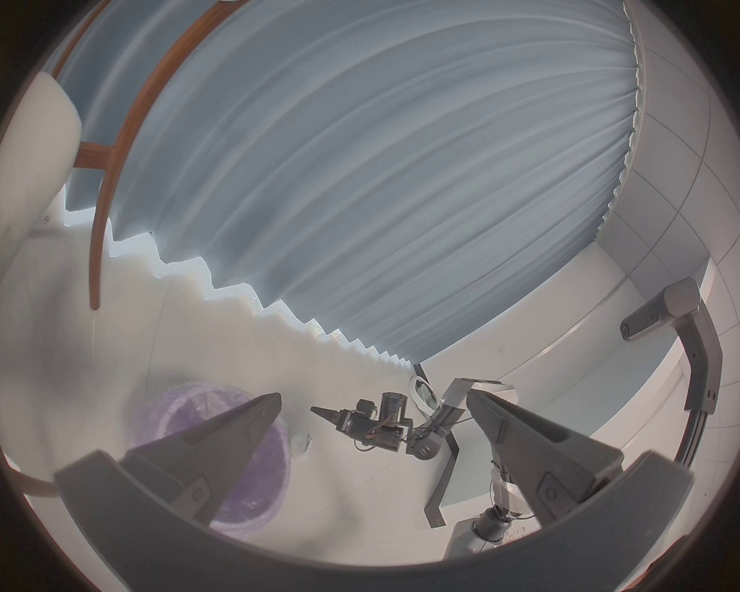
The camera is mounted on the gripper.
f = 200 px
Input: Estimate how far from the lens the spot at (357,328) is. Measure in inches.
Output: 48in
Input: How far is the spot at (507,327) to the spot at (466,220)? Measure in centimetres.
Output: 167cm
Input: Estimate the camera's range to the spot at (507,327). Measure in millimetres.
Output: 1897mm
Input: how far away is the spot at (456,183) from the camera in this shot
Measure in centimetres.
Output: 67cm
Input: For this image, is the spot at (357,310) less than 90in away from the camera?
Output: yes
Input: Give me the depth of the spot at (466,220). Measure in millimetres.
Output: 791mm
